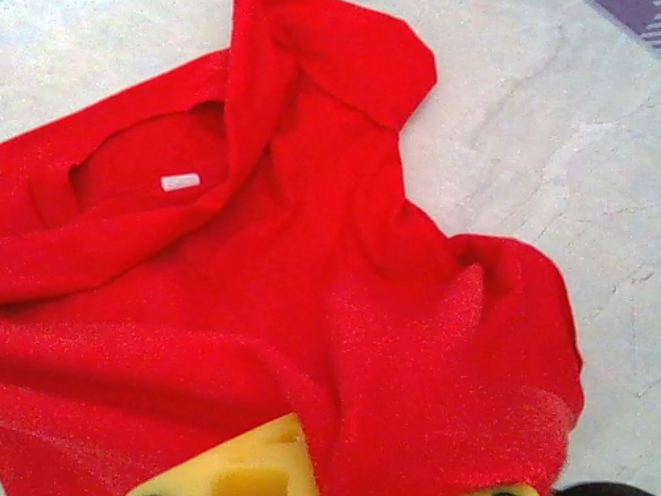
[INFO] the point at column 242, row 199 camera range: 37.3 centimeters
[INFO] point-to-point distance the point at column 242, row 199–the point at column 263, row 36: 13.6 centimeters
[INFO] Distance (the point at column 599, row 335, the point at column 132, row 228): 33.0 centimeters
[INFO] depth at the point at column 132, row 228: 34.4 centimeters
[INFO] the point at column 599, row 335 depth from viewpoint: 36.5 centimeters
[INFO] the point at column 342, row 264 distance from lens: 36.0 centimeters
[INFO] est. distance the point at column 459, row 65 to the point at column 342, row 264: 22.4 centimeters
